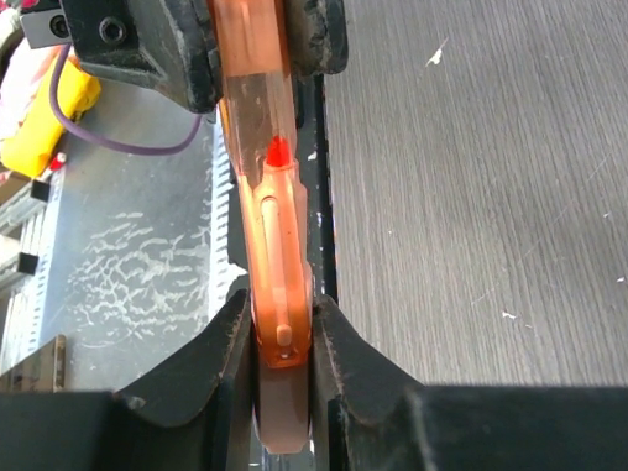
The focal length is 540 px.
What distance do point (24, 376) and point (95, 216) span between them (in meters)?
0.211

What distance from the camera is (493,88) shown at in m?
0.343

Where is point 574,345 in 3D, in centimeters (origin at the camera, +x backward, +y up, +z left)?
(-27.1, -5.5, -13.0)

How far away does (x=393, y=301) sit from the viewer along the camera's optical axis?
1.137ft

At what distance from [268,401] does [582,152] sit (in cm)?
25.0

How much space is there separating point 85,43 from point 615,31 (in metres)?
0.289

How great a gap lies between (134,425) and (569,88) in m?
0.328

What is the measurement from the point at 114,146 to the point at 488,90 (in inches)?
11.10

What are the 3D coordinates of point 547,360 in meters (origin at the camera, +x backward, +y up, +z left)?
(-0.277, -0.064, -0.119)

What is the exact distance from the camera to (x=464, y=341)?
30.8 cm

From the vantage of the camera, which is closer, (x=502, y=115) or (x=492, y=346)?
(x=492, y=346)

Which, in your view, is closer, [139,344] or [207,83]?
[207,83]

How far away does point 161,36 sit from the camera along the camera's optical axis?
0.095 metres

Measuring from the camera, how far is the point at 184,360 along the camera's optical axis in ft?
0.305

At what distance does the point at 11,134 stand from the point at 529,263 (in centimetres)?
75.9

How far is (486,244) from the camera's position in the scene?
1.038ft

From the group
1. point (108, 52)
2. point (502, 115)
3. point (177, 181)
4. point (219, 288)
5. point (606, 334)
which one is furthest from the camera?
point (177, 181)

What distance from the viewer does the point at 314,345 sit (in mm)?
103

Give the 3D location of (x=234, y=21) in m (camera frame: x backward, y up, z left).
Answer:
(-0.082, 0.033, 0.012)

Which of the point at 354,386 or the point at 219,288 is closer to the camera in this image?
the point at 354,386

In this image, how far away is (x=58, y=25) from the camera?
144 mm

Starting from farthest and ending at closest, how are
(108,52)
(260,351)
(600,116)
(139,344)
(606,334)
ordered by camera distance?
1. (139,344)
2. (600,116)
3. (606,334)
4. (108,52)
5. (260,351)

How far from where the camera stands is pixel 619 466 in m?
0.032
